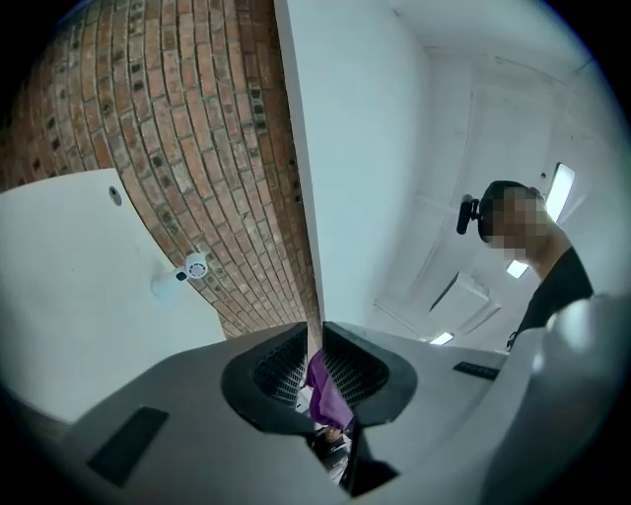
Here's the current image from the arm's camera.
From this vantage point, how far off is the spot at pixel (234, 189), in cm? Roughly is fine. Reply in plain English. The spot at pixel (234, 189) lies at roughly 55 centimeters from the camera.
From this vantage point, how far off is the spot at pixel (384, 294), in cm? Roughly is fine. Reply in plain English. The spot at pixel (384, 294) lies at roughly 310 centimeters from the camera.
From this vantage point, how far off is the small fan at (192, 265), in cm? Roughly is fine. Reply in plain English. The small fan at (192, 265) lies at roughly 35 centimeters from the camera.
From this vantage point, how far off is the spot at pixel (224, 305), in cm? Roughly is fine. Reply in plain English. The spot at pixel (224, 305) lies at roughly 77 centimeters from the camera.
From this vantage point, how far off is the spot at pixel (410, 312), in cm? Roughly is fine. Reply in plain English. The spot at pixel (410, 312) lies at roughly 270 centimeters from the camera.
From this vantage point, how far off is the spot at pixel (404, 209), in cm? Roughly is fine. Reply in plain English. The spot at pixel (404, 209) lies at roughly 161 centimeters from the camera.
